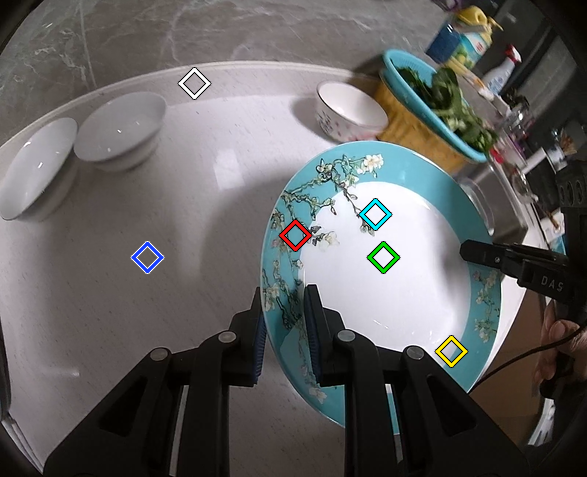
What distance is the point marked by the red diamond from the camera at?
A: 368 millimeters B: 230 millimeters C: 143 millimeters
C
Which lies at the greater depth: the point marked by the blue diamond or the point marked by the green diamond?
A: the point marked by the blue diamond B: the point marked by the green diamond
A
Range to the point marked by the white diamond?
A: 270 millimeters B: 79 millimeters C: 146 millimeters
A
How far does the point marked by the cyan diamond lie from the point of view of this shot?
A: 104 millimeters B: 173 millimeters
B
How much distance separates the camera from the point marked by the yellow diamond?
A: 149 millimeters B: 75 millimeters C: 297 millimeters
A
